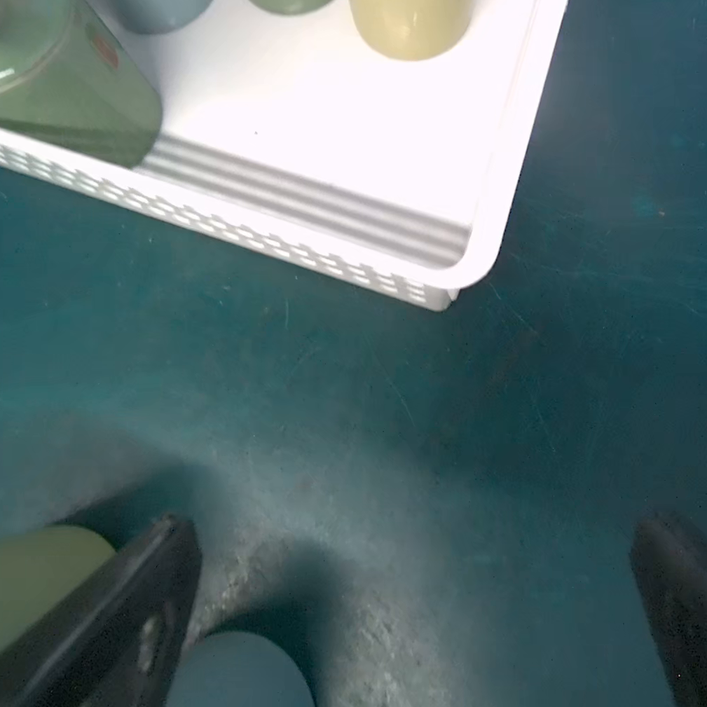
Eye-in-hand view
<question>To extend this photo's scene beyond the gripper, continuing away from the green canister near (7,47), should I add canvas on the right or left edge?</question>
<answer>Right.</answer>
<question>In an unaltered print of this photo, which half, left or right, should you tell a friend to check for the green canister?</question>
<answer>Left.</answer>
